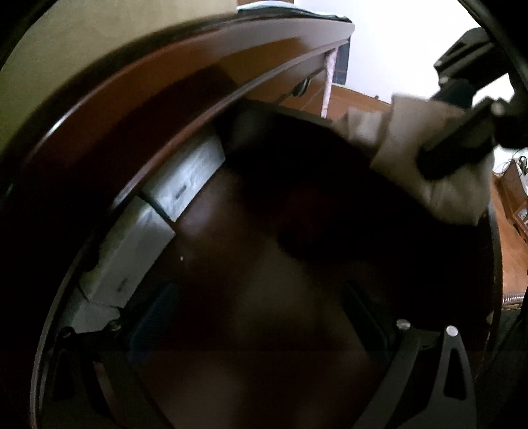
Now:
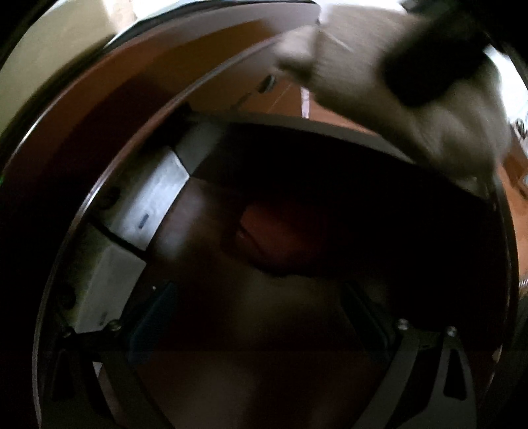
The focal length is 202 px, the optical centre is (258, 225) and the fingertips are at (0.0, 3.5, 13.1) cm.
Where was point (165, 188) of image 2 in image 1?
[206, 164]
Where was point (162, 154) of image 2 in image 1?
[209, 132]
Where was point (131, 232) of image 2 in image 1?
[168, 200]
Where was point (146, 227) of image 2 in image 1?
[181, 199]
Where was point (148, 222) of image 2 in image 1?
[184, 194]
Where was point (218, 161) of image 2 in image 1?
[255, 143]
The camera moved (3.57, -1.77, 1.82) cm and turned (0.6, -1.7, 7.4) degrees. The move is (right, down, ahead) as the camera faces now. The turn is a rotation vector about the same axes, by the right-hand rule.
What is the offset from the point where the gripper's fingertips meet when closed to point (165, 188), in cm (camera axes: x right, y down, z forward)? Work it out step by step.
Match in image 1: (206, 164)
Lens distortion: too large to triangulate
Estimated depth ~ 18.3 cm
Right of the camera ~ -9.2 cm
Down from the camera ~ -3.7 cm
Offset = (right, down, depth) - fingertips = (-9.2, -3.7, 18.3) - (0.0, 3.5, 13.1) = (-9.2, -7.2, 5.2) cm
Between the fingers? no
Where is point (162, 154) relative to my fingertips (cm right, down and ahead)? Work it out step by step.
Match in image 1: (209, 132)
Lens distortion: too large to triangulate
Estimated depth ~ 16.3 cm
Right of the camera ~ -8.8 cm
Down from the camera ~ -6.5 cm
Offset = (right, down, depth) - fingertips = (-8.8, -6.5, 16.3) - (0.0, 3.5, 13.1) = (-8.8, -10.0, 3.2) cm
Between the fingers? no
